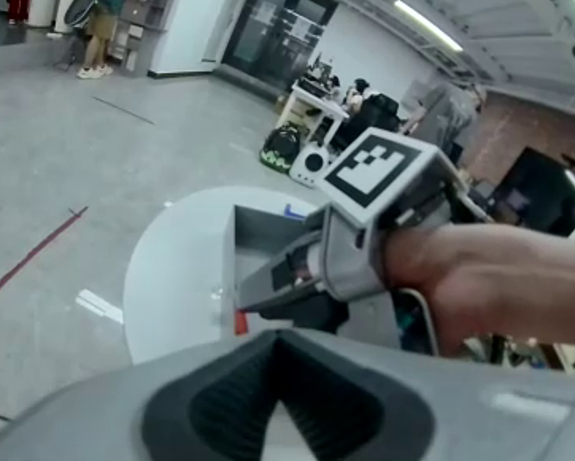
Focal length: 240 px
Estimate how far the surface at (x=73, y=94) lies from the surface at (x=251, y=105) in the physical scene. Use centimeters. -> 272 cm
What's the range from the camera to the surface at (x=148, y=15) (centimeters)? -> 203 cm
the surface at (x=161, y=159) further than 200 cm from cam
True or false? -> false
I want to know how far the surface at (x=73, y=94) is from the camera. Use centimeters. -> 146 cm
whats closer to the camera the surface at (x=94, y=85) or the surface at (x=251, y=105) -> the surface at (x=94, y=85)
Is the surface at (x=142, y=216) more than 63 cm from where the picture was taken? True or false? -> true
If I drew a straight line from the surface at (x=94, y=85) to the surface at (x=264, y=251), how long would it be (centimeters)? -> 280 cm
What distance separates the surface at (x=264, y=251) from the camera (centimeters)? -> 36 cm
